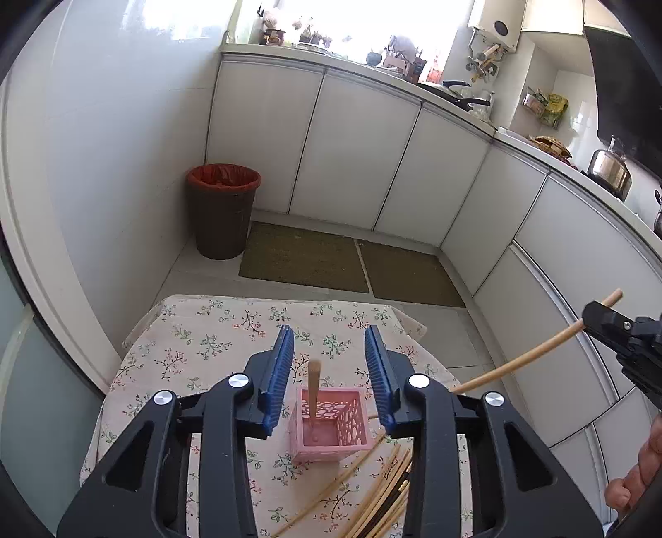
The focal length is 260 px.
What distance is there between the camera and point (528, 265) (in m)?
0.72

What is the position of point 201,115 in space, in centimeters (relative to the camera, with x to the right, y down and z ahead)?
(-46.9, -56.3, 71.2)

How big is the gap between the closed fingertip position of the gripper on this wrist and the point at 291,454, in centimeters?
25.5

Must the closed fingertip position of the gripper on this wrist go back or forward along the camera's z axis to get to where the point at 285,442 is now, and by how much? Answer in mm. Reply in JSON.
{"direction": "forward", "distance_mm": 152}

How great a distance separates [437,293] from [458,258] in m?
0.22

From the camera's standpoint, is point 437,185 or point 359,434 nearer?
point 359,434

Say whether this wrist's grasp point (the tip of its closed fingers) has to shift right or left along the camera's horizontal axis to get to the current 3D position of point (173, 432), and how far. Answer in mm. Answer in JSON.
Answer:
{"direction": "left", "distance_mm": 47}

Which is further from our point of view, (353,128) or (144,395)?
(353,128)

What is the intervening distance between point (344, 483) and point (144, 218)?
72.0 cm

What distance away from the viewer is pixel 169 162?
59.4 centimetres

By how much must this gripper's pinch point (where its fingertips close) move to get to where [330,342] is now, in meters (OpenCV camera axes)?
(0.000, 0.088, 0.294)

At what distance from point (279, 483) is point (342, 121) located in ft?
3.46

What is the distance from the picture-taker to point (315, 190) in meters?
1.05

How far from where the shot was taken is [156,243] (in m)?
0.64

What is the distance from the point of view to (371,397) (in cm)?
36.9

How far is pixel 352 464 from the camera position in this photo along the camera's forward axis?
0.27 meters

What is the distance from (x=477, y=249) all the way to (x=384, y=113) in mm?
704

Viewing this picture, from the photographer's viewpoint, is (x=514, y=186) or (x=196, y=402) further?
(x=514, y=186)

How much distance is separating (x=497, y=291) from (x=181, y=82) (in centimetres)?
130.4

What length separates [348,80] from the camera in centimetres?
75.4

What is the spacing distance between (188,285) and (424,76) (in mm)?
1670

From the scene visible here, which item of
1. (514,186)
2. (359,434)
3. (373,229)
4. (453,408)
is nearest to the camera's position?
(453,408)

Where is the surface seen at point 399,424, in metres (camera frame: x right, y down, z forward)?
(0.020, 0.045, 0.063)

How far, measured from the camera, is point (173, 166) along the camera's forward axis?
2.071 ft

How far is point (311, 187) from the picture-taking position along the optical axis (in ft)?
3.41

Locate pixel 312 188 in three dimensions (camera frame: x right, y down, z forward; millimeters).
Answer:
(-81, -347, 1046)

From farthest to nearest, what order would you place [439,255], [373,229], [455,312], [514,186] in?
[439,255], [373,229], [455,312], [514,186]
